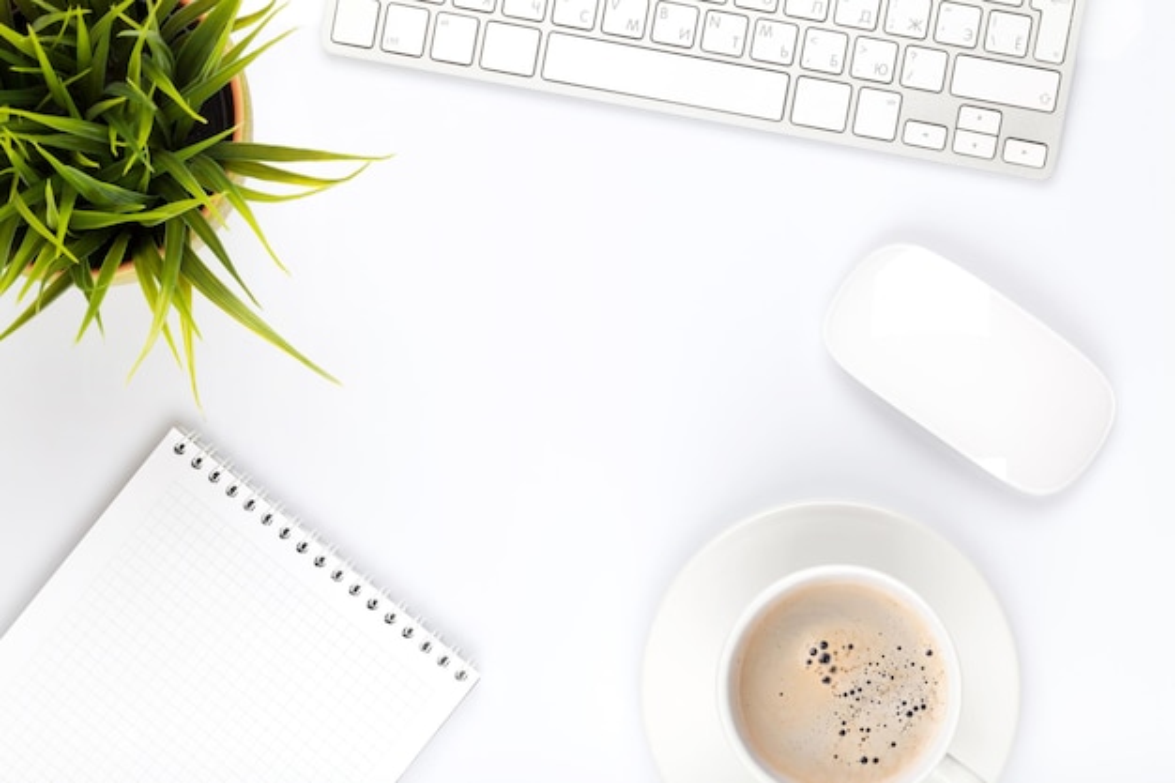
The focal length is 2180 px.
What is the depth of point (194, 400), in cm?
83.9
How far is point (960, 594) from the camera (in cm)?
82.0
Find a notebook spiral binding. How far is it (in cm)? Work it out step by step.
Position in the image: (318, 552)
Edges: (179, 440), (468, 676)
Size in pixels = √((468 − 179)² + (676 − 440)²) = 373 px
Actual size ≈ 14.3 cm
Distance = focal length × actual size / size in pixels = 2180 × 14.3 / 373 = 83.6 cm
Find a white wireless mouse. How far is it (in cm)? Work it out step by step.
Position in the image: (971, 368)
Edges: (847, 282), (1095, 451)
Size in pixels = √((1095 − 847)² + (451 − 282)²) = 300 px
Actual size ≈ 11.3 cm
Distance = focal length × actual size / size in pixels = 2180 × 11.3 / 300 = 82.1 cm
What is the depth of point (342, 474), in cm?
84.2
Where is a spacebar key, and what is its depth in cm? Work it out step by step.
Position in the image: (665, 76)
Edges: (547, 55), (785, 96)
Size in pixels = √((785 − 547)² + (96 − 55)²) = 242 px
Actual size ≈ 9.1 cm
Distance = focal length × actual size / size in pixels = 2180 × 9.1 / 242 = 82.0 cm
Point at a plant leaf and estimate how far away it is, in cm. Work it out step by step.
Position in the image: (241, 310)
Edges: (184, 263), (336, 382)
Size in pixels = √((336 − 184)² + (382 − 263)²) = 193 px
Actual size ≈ 6.4 cm
Distance = focal length × actual size / size in pixels = 2180 × 6.4 / 193 = 72.3 cm
